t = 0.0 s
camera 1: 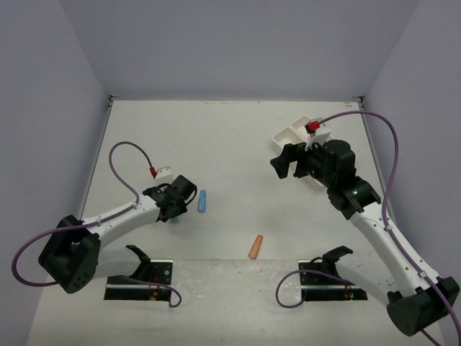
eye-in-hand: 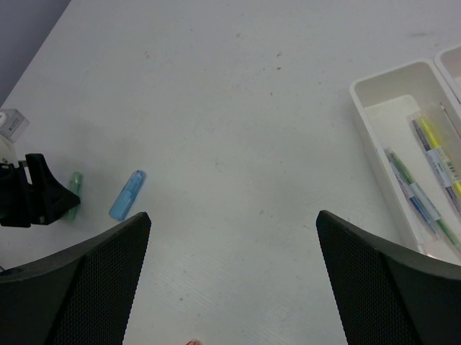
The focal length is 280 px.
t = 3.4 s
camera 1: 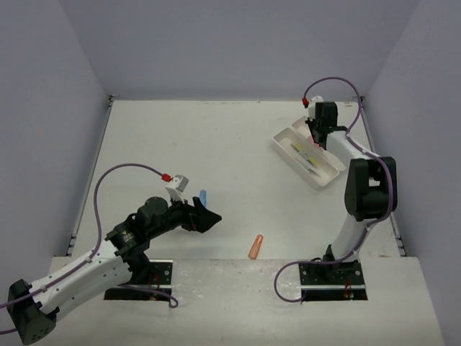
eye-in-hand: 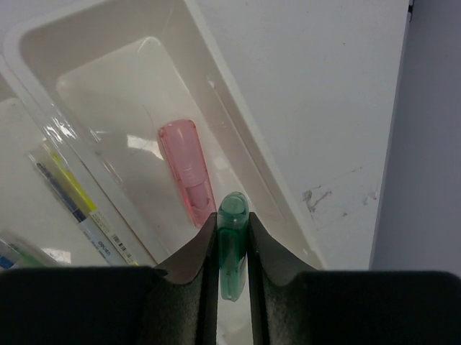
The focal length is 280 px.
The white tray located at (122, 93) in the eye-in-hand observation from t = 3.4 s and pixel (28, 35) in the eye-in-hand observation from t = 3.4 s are 7.2 centimetres apart.
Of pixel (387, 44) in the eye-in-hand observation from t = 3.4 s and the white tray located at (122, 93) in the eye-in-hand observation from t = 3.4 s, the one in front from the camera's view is the white tray located at (122, 93) in the eye-in-hand observation from t = 3.4 s.
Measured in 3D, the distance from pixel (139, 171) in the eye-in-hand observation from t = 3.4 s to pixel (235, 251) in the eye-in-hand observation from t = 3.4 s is 11.7 centimetres.
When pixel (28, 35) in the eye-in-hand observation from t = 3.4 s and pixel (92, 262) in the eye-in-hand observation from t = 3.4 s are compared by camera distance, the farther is pixel (92, 262) in the eye-in-hand observation from t = 3.4 s.
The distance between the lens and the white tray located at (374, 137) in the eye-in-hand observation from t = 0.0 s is 31.7 centimetres.
